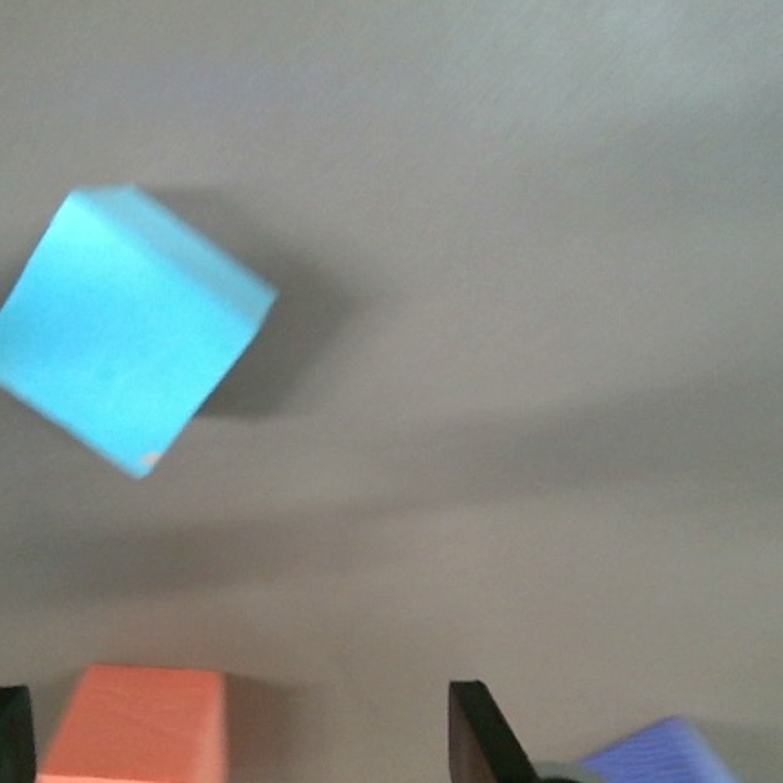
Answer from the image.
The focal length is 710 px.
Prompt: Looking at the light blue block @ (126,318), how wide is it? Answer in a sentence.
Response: In reality, the light blue block @ (126,318) is 60 mm wide.

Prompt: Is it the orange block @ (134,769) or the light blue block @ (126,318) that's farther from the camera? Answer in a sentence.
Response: Ranking the orange block @ (134,769) and the light blue block @ (126,318) by depth, the farther comes out as the orange block.

